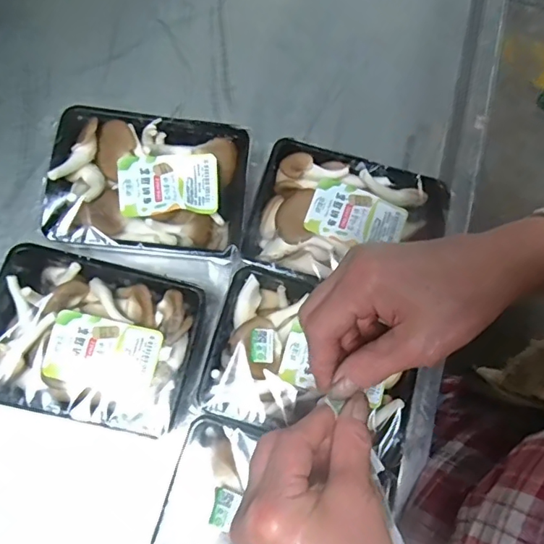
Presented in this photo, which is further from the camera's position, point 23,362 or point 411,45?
point 411,45

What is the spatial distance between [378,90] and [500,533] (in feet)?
1.409

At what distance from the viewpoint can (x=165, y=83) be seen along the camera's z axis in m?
0.521

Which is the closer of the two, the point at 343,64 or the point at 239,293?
the point at 239,293

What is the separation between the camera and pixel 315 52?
0.536 metres

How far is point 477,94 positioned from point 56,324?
433mm

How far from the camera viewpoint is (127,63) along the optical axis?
523mm

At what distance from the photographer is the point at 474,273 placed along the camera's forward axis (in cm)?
26.4

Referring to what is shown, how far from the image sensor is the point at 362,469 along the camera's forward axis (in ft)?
0.873

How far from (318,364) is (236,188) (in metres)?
0.221

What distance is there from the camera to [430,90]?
0.532 meters

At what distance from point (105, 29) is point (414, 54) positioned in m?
0.323

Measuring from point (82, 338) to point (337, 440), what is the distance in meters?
0.214

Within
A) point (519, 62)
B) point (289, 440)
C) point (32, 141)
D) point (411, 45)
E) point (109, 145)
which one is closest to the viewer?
point (289, 440)

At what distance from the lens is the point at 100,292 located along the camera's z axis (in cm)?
41.1

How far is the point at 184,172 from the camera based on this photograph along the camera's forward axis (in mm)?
430

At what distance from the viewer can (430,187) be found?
1.471 feet

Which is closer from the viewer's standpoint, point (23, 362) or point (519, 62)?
point (23, 362)

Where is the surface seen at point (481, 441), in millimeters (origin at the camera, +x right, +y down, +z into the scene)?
(150, 121, 367)

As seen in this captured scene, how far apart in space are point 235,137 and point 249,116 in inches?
2.94

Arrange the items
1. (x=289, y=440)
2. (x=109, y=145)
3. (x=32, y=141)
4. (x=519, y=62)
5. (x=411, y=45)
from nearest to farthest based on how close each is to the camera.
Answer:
(x=289, y=440) < (x=109, y=145) < (x=32, y=141) < (x=411, y=45) < (x=519, y=62)

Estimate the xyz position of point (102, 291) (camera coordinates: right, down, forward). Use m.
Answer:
(-0.135, 0.015, 0.410)

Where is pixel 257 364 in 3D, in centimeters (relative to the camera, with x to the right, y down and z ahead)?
(-1.1, 7.1, 39.8)
